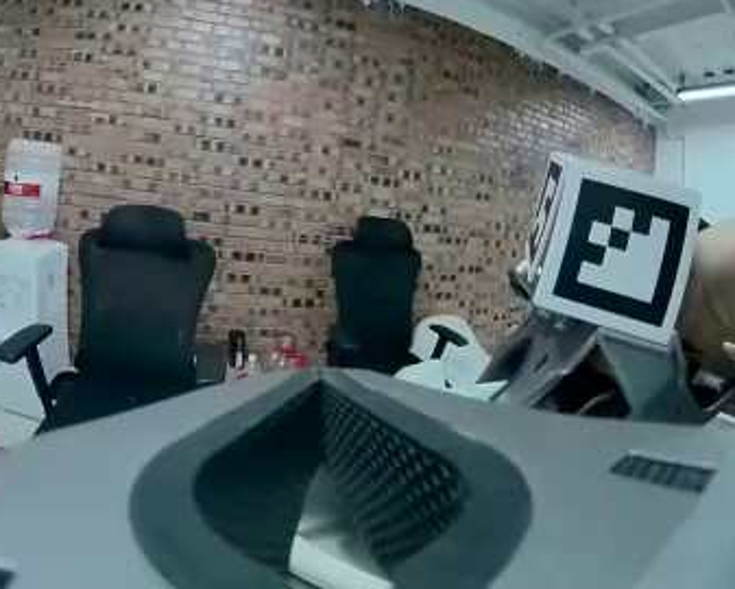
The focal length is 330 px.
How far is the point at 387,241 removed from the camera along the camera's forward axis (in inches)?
90.59

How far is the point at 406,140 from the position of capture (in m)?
2.372

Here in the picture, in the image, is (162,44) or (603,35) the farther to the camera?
(603,35)

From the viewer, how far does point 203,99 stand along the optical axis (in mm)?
1741

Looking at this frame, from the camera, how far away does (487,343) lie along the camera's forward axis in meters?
3.379

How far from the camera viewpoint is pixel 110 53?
1391 mm

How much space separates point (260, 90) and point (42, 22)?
1.783 meters

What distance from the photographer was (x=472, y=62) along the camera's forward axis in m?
2.382

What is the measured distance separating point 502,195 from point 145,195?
298.4cm

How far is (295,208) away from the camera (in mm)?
2221

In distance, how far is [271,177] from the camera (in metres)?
2.086

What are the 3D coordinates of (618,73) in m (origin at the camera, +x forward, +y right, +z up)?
(3.153, 3.434, 2.588)

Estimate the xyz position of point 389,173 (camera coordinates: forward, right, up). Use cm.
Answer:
(240.2, 18.3, 91.6)

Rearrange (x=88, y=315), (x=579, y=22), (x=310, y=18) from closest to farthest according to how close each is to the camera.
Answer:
(x=88, y=315) < (x=310, y=18) < (x=579, y=22)

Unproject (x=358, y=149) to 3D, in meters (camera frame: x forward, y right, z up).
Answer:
(2.250, -0.049, 1.058)

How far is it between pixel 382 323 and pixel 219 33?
2.411 m

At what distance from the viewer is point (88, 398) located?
1.254 metres

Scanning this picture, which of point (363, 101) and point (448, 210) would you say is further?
point (448, 210)

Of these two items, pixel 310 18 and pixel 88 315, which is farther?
pixel 310 18

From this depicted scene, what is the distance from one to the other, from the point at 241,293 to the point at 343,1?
2.391m

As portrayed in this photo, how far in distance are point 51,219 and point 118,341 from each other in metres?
1.034

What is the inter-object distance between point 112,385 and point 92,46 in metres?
2.186

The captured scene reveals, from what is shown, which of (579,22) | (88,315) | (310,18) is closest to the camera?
(88,315)
